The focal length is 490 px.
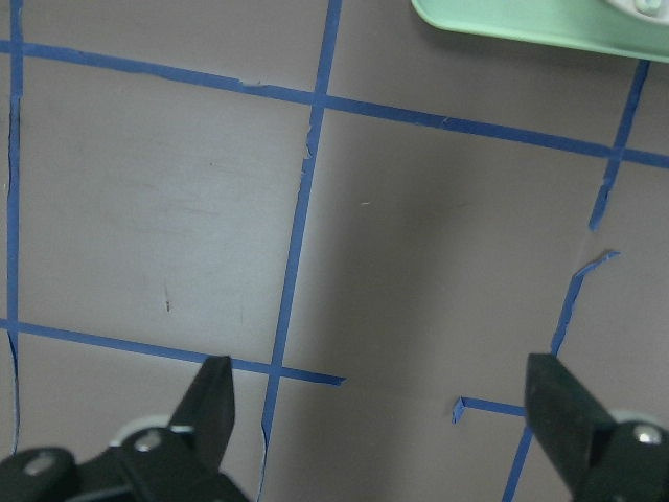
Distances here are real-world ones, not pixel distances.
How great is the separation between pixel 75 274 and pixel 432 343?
12.37 inches

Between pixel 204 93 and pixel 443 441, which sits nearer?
pixel 204 93

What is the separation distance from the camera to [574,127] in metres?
0.38

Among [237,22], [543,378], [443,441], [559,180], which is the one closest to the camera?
[543,378]

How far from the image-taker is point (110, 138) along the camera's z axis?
389mm

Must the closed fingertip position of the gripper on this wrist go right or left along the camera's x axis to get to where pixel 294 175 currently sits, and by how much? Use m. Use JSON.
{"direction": "left", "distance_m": 0.051}

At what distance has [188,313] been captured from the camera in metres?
0.43

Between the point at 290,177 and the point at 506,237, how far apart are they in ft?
0.61

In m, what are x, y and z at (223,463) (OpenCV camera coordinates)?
(-0.114, 0.204, 0.465)

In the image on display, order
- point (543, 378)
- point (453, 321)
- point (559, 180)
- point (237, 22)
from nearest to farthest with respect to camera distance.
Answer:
point (543, 378), point (237, 22), point (559, 180), point (453, 321)

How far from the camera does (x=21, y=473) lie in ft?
0.29

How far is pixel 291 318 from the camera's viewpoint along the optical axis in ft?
1.40

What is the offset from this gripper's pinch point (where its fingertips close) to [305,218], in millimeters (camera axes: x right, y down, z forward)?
(-42, -64, 245)

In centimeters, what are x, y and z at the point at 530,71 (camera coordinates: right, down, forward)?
(14.3, -13.5, 37.2)

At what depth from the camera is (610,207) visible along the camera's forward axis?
0.40 metres

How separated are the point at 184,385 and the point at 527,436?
1.044ft

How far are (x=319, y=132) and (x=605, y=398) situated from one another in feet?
1.14

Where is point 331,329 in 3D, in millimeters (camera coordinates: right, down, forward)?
(-10, 71, 429)

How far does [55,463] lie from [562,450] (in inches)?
4.40

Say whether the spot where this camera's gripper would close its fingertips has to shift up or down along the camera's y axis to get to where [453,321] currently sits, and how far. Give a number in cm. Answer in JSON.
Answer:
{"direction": "down", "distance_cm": 2.4}

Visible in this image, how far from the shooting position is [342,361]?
17.17 inches

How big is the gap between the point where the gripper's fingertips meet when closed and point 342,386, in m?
0.30

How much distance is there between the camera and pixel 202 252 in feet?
1.35

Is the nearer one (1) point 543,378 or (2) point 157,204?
(1) point 543,378

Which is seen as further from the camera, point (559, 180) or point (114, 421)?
point (114, 421)

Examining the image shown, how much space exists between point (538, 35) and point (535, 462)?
14.69 inches

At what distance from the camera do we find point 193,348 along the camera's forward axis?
43.5 centimetres
